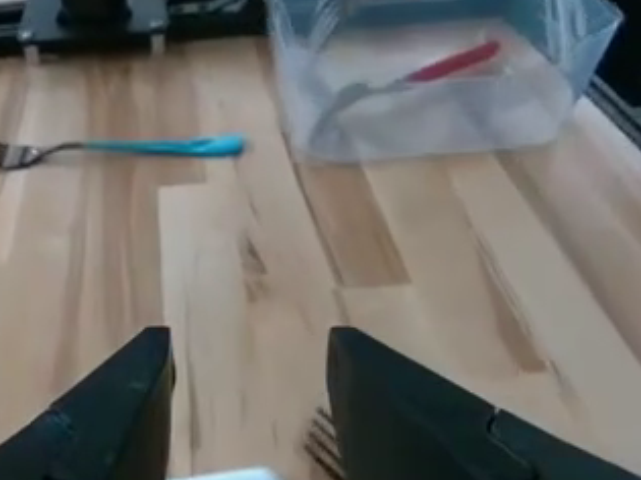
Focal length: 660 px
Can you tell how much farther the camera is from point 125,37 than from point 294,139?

74 millimetres.

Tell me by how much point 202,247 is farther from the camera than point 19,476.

320 millimetres.

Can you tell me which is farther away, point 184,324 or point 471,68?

Point 471,68.

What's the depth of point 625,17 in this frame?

645 millimetres.

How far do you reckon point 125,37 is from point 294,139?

190 millimetres.

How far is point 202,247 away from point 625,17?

476 millimetres.

